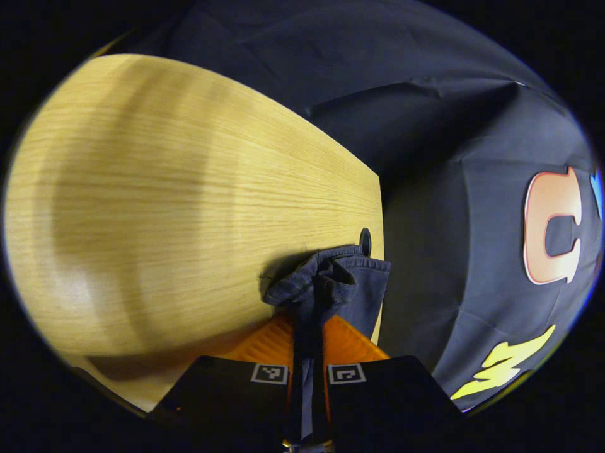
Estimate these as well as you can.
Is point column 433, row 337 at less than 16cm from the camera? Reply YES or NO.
NO
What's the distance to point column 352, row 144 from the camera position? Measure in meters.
0.350m
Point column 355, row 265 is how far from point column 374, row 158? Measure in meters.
0.272m
